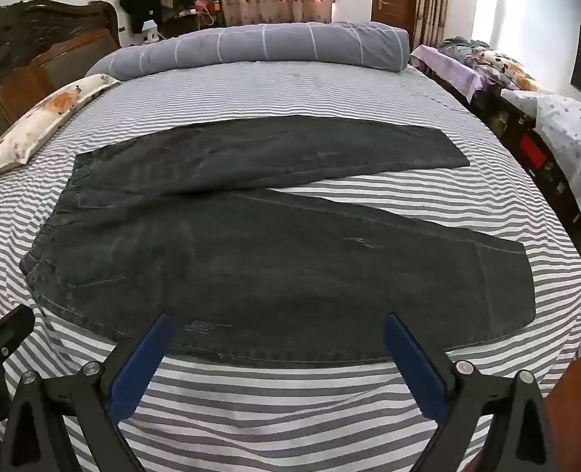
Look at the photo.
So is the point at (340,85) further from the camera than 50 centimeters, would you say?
Yep.
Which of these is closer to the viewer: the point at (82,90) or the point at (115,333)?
The point at (115,333).
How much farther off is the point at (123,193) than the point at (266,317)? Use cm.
10.1 centimeters.
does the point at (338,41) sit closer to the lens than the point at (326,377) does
Nope.
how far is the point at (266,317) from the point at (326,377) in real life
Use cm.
9.0 centimeters.
